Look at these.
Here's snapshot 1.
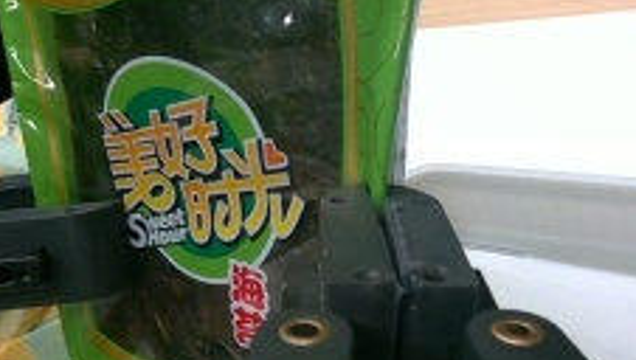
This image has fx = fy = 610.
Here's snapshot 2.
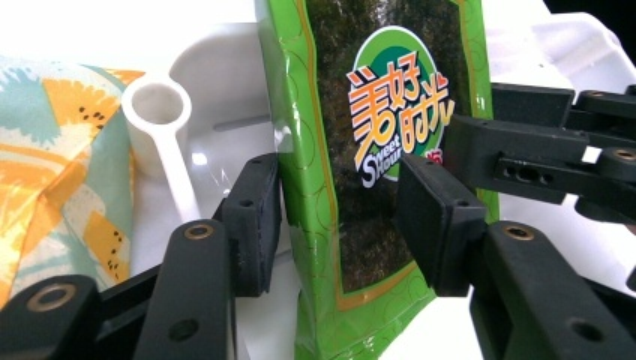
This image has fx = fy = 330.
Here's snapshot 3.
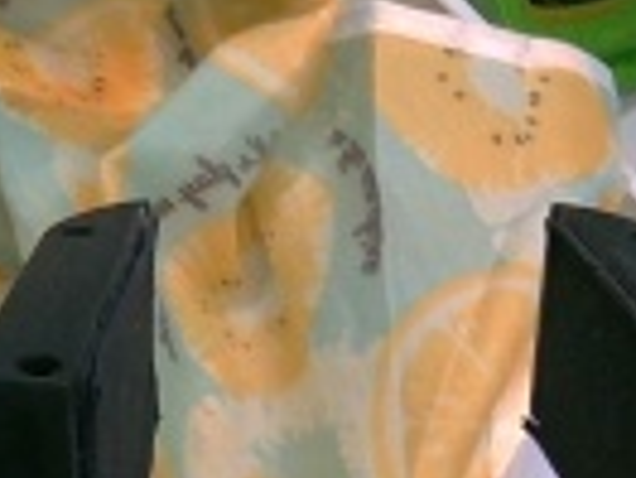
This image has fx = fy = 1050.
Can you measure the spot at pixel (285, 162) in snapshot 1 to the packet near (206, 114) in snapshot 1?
Best guess: 0.8 inches.
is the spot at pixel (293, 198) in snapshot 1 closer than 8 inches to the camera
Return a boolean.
true
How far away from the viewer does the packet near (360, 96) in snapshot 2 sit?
About 4.1 inches from the camera.
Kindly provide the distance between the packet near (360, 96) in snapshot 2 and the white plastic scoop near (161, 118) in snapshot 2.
It comes to 2.3 inches.
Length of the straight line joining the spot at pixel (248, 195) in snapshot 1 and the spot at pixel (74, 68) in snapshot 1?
About 2.1 inches, straight-line.
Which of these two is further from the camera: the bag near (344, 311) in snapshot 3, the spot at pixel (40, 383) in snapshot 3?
The bag near (344, 311) in snapshot 3 is more distant.
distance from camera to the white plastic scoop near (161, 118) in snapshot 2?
Its depth is about 3.5 inches.
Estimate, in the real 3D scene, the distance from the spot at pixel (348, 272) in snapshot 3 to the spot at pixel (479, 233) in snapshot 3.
Somewhere around 0.9 inches.
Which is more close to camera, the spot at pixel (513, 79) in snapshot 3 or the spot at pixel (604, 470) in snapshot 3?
Looks like the spot at pixel (604, 470) in snapshot 3.
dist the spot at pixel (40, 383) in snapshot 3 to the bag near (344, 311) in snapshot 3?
I get 4.3 inches.
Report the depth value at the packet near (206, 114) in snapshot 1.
Close to 4.9 inches.
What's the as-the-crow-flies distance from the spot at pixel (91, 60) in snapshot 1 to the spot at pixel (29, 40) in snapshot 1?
Approximately 0.8 inches.
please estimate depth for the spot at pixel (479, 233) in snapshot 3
Its depth is about 6.9 inches.
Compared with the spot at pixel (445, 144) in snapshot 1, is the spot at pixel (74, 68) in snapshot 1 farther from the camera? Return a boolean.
false
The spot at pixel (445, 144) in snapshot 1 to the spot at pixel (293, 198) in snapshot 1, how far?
Straight line: 9.4 inches.
